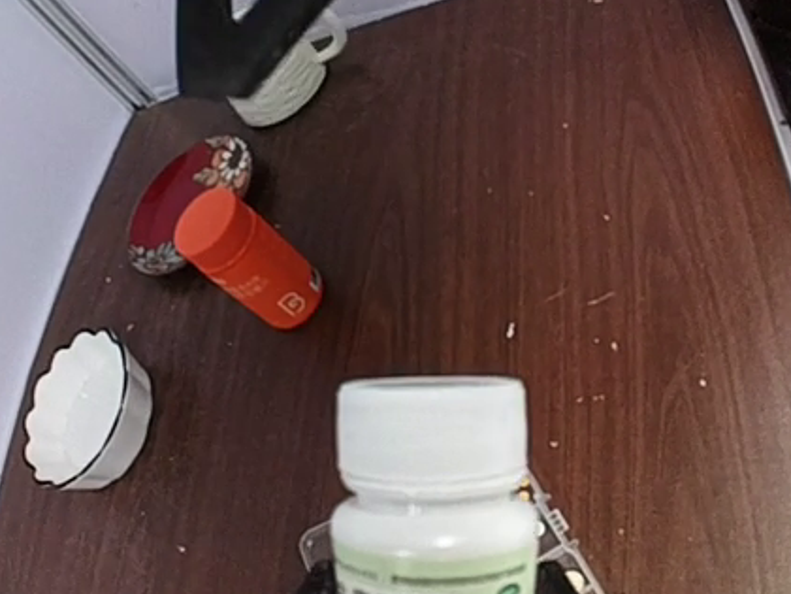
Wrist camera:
Query: Hey, how wide's the amber labelled bottle @ <221, 236>? No need to be exact.
Result: ~0.05m.
Query: Depth reading at the small white bottle @ <435, 538>? No need to be exact.
Result: ~0.07m.
Query: What's the range from the camera to the white cap? No need to be exact.
Result: ~0.07m.
